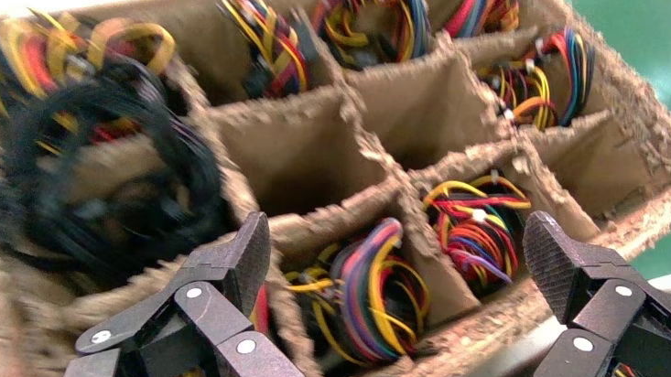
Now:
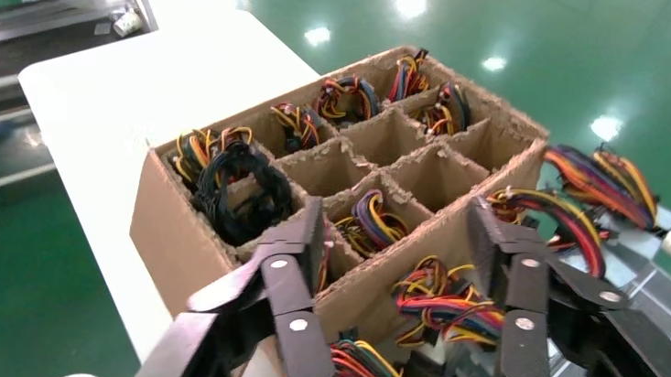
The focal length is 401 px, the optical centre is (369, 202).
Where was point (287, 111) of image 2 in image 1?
[250, 15]
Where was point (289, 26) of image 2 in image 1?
out of view
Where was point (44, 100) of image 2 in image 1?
out of view
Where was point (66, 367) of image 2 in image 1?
out of view
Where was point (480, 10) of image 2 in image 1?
out of view
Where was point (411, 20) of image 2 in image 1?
out of view
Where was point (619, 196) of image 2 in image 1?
out of view
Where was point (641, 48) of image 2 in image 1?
out of view
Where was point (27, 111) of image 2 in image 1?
out of view
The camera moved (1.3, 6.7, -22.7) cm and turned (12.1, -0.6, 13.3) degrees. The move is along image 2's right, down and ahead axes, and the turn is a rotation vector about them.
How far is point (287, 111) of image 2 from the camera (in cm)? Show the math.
In image 1: (250, 15)
Lens distortion: small
Corrected for the turn = (250, 15) rotated by (-12.1, 0.6, -13.3) degrees = (234, 139)
Shift in x = 234 - 287 = -53 px
Pixels from centre = 234 - 369 = -135 px
Depth = (focal length × move right - pixels from centre × move ahead) / shift = (401 × 1.3 - (-135) × (-22.7)) / (-53) = (521.3 - 3064.5) / (-53) = -2543.2 / (-53) = 48.0 cm
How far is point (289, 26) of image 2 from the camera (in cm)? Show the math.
In image 1: out of view, so can't triangulate
Depth ≈ 240.0 cm
